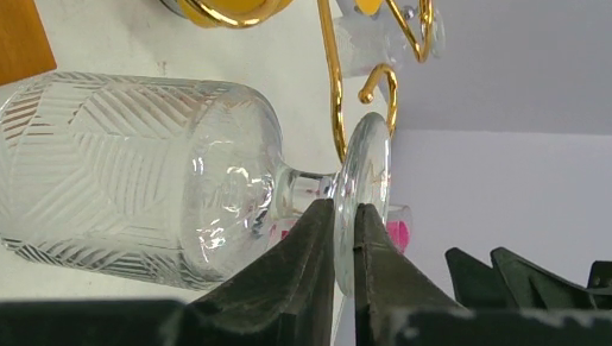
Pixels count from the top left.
The estimated depth of the spot at (538, 215) from the camera is 38.3 inches.
In terms of distance to the camera, between the spot at (579, 19) and the spot at (90, 281) the larger belongs to the spot at (579, 19).
The straight-line distance between the spot at (244, 71) and the spot at (355, 39) is 7.6 inches.
The Euclidean distance from the spot at (90, 281) to the spot at (579, 19) measures 29.5 inches.
Measured from the camera, the spot at (253, 196) is 6.0 inches away.
